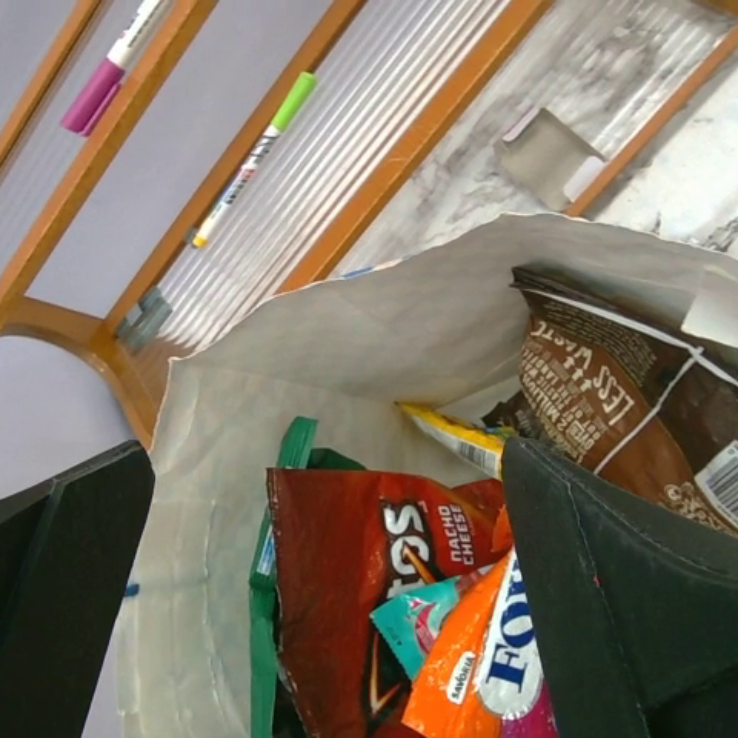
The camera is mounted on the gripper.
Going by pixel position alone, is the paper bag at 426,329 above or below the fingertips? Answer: above
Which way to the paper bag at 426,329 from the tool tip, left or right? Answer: right
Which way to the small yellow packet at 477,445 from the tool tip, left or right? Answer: right
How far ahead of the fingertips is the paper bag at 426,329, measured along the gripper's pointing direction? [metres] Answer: 0.127
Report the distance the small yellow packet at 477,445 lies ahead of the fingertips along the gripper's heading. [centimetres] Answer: 14.1
